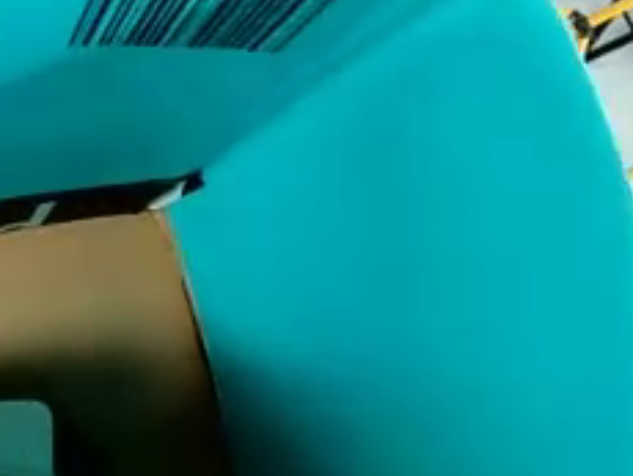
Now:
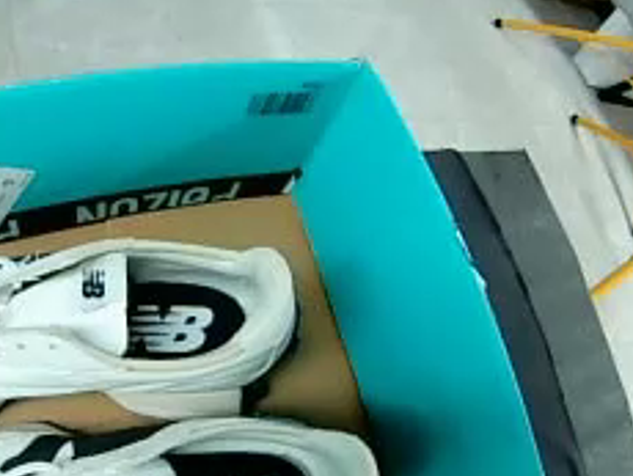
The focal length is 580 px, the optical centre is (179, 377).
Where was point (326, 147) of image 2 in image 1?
[291, 128]
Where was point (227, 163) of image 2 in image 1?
[20, 171]
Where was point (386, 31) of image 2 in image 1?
out of view
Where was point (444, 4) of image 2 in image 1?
out of view
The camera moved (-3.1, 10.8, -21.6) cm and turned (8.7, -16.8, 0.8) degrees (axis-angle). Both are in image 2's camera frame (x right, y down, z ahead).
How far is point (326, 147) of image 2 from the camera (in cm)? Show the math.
In image 1: (291, 128)
Lens distortion: too large to triangulate
Depth ≈ 34.2 cm
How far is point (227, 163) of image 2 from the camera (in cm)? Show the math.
In image 1: (20, 171)
Lens distortion: too large to triangulate
Depth ≈ 35.1 cm
